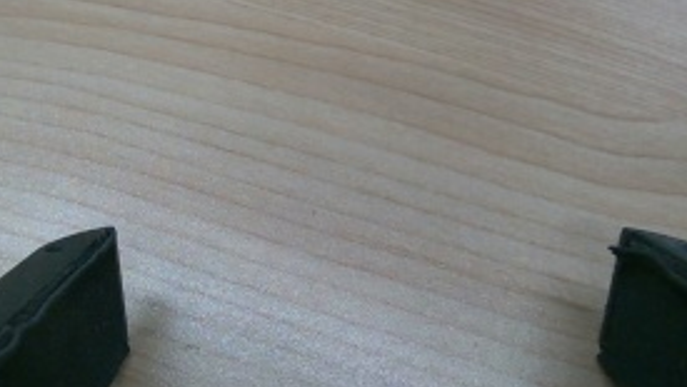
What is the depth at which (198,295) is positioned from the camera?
0.338 ft

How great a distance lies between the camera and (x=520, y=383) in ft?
0.320

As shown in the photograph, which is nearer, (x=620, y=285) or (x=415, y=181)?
(x=620, y=285)

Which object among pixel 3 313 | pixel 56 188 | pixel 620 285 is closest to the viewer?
pixel 3 313

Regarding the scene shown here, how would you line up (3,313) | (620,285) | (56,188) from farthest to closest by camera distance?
1. (56,188)
2. (620,285)
3. (3,313)

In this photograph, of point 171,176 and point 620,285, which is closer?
point 620,285

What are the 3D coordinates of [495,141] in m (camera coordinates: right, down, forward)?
(0.033, -0.011, 0.122)

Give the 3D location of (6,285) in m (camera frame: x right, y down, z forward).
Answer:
(-0.042, 0.012, 0.065)

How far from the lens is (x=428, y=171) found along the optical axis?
11.8 centimetres

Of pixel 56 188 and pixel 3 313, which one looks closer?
pixel 3 313

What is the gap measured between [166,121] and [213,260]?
3.7cm

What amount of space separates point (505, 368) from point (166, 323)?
6.3cm

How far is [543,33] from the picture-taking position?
13.8 centimetres

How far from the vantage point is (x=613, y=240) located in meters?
0.112

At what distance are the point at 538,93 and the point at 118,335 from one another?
0.339 ft

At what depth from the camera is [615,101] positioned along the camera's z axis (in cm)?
12.9

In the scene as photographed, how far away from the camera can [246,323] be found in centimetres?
10.1

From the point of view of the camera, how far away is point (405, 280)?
0.106 meters

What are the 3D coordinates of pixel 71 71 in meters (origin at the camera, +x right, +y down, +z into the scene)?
(-0.065, -0.029, 0.128)

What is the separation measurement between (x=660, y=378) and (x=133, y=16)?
0.442ft

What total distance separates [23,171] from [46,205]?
11 millimetres

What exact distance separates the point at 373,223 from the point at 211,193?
0.035 m

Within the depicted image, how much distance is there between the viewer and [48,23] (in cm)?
13.5
